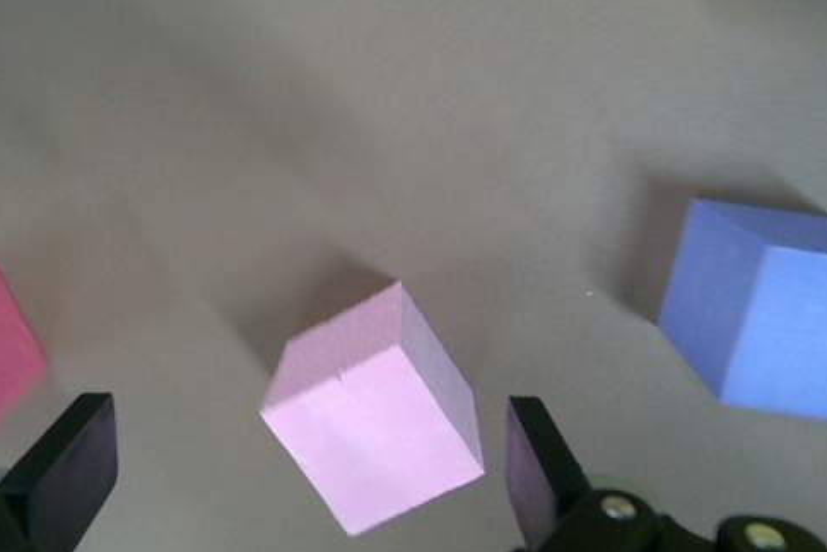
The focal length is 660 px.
Sweeping your eyes across this photo in one direction, from which side, left or right, should you start so that the pink block @ (368,402) is seen before the table block @ (778,308)?
Answer: Left
Excluding the object nearer the right edge of the view, which one remains, the table block @ (778,308) or the pink block @ (368,402)?
Answer: The pink block
If the picture were flipped upside down, would the pink block @ (368,402) be above the table block @ (778,308)?
Answer: Yes
